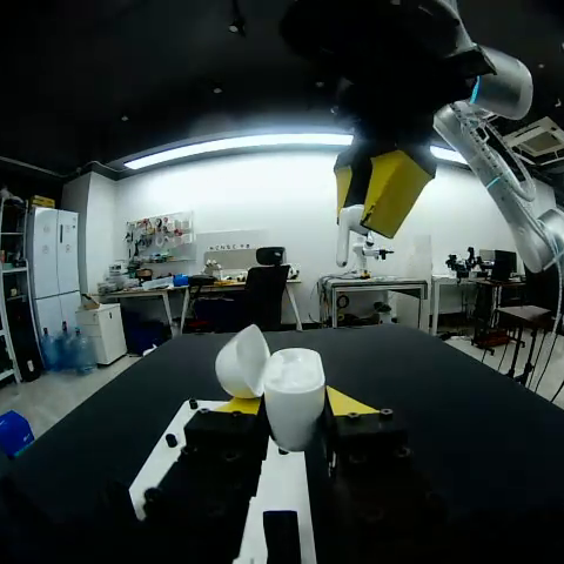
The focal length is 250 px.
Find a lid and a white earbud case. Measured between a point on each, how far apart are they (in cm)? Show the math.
Lid: at (244, 358), depth ≈ 10.7 cm
White earbud case: at (295, 402), depth ≈ 9.1 cm
Gap in the image plane ≈ 2.6 cm
Depth gap = 10.7 - 9.1 = 1.6 cm
Straight-line distance = sqrt(gap in the image plane^2 + depth gap^2) = sqrt(2.6^2 + 1.6^2) = 3.1 cm
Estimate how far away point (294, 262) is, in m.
3.035
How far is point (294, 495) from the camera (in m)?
0.153
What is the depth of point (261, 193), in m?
2.974
